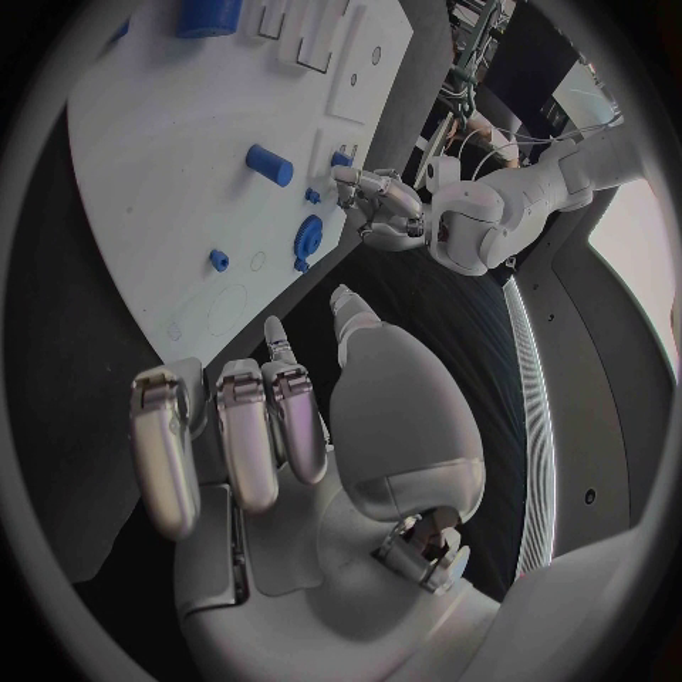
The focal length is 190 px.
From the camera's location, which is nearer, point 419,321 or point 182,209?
point 182,209

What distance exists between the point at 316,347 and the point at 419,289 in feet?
2.944

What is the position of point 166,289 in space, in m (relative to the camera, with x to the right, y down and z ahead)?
(-0.128, -0.031, 0.108)

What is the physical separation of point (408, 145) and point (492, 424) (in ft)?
4.268

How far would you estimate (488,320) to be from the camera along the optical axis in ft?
5.106

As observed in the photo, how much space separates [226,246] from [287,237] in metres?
0.114

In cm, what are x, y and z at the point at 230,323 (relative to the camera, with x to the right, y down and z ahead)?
(-13.9, -1.9, 23.0)

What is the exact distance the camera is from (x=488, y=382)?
1.103 metres

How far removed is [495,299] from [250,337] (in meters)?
2.838

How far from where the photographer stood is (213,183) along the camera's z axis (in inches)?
3.98

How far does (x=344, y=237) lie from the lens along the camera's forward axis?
1.510ft

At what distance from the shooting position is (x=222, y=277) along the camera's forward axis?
0.577 feet

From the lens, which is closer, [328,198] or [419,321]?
[328,198]

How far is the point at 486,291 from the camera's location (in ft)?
6.309

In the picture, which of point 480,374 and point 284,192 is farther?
point 480,374

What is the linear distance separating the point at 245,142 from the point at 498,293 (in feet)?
10.660

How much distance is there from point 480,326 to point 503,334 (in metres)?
0.564

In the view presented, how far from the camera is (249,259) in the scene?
0.653 feet

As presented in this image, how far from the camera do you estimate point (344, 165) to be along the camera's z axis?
200mm

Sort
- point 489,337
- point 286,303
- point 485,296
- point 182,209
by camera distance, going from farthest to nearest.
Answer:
point 485,296
point 489,337
point 286,303
point 182,209

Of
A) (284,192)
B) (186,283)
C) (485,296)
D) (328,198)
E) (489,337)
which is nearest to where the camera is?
(186,283)

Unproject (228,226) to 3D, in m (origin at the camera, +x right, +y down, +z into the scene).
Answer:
(-0.092, -0.078, 0.136)

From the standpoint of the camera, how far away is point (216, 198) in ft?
0.362
